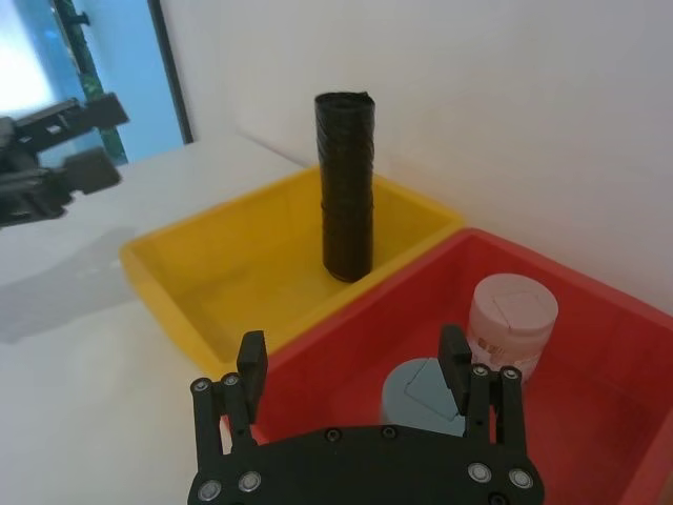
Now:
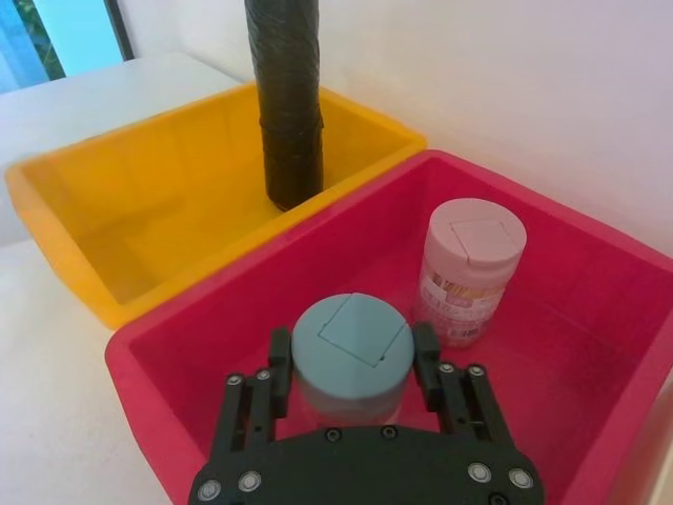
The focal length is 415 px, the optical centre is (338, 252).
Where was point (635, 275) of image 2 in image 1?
[658, 340]
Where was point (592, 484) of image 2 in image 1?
out of view
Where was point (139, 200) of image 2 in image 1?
[215, 270]
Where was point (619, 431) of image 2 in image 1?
[650, 479]
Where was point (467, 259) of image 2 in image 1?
[508, 327]
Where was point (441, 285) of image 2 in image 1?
[485, 348]
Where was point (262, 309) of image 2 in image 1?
[331, 368]
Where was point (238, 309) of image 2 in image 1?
[313, 368]
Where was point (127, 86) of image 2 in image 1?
[195, 167]
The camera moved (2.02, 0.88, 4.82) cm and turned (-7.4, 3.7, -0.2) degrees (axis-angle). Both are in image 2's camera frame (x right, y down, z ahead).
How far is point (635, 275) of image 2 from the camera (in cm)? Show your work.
Same point in image 1: (658, 340)
Lens distortion: small
Without the rotation = (658, 340) rotated by (7.4, -3.7, 0.2) degrees = (612, 283)
Parallax in x = 612 − 635 = -23 px
Pixels from centre = 612 − 338 = 274 px
Depth = (focal length × move right − pixels from centre × move ahead) / parallax = (415 × 2.02 − 274 × 4.82) / (-23) = (838.3 − 1320.68) / (-23) = -482.38 / (-23) = 21.0 cm
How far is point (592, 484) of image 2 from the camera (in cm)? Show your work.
Same point in image 1: out of view, so can't triangulate
Depth by eye ≈ 13.9 cm
